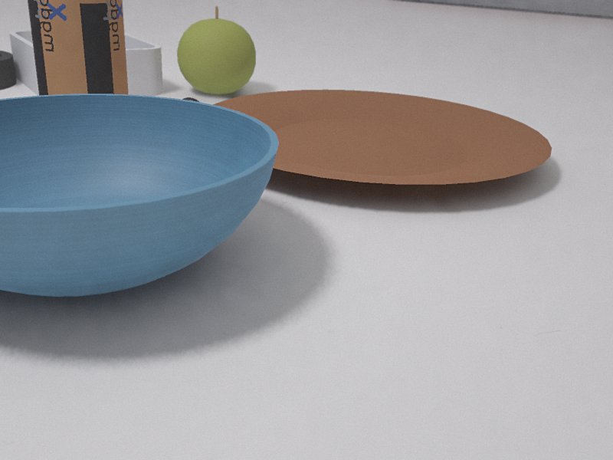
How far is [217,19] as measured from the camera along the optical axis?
539 millimetres

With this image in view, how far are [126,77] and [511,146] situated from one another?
24.9 centimetres

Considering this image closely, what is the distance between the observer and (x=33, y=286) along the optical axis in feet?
0.656

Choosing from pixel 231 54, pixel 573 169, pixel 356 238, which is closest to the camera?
pixel 356 238

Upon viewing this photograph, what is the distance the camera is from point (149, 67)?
533mm

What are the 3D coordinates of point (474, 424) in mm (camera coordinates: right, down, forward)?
(48, 55, 179)

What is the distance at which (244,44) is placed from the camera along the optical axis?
0.534 m

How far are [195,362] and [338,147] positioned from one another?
0.242 meters

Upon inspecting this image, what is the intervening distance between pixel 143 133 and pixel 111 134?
0.016 metres

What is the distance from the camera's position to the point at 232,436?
170mm

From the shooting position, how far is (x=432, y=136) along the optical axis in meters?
0.451

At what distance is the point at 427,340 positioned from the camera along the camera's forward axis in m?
0.218

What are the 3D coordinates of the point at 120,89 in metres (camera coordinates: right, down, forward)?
(-0.114, -0.086, 0.386)

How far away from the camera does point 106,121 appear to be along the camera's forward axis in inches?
12.35

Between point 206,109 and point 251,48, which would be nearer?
point 206,109

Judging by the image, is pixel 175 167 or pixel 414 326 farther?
pixel 175 167

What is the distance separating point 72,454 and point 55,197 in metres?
0.164
